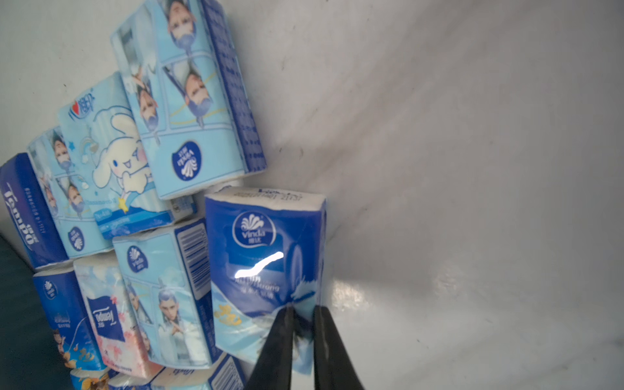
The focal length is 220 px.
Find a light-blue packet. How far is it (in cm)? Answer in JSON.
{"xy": [98, 127], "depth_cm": 10.9}
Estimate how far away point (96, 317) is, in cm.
14.7
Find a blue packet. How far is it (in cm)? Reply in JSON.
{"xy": [174, 50], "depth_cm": 8.7}
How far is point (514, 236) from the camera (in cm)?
8.2
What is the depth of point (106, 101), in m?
0.105
